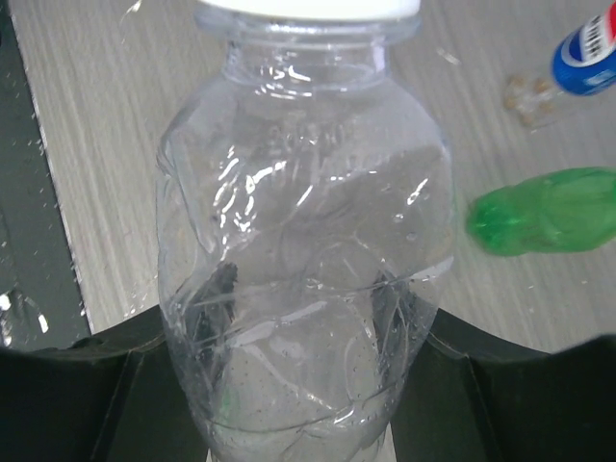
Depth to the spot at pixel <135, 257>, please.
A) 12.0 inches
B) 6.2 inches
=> A)
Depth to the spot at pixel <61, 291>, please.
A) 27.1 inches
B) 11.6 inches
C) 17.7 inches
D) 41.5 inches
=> B)
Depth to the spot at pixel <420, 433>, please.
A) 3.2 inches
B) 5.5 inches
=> A)
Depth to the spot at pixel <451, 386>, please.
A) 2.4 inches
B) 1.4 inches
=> A)
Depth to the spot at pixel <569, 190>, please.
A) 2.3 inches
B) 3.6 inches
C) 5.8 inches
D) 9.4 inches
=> D)
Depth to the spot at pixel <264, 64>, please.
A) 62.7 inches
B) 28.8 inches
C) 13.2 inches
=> C)
